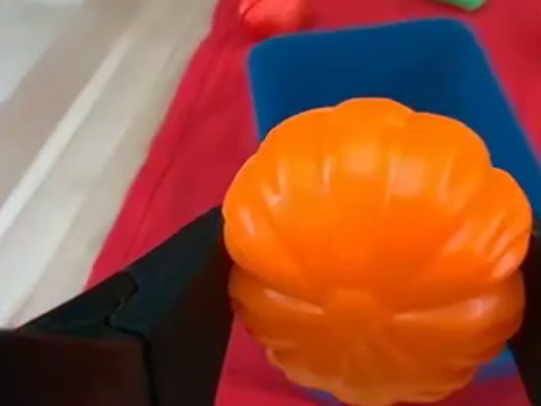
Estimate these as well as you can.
If a portrait-mode effect kept the foreground crisp and blurred the background, which of the tupperware at pixel (x=384, y=73) or the ribbed orange toy at pixel (x=379, y=247) would end up sharper?
=> The ribbed orange toy
If this image were a map with north pointing up, which of the ribbed orange toy at pixel (x=379, y=247) or the tupperware at pixel (x=384, y=73) would lie further north?
=> The tupperware
After applying np.flipud to the image, which would appear higher, the tupperware at pixel (x=384, y=73) or the ribbed orange toy at pixel (x=379, y=247)?
=> The ribbed orange toy
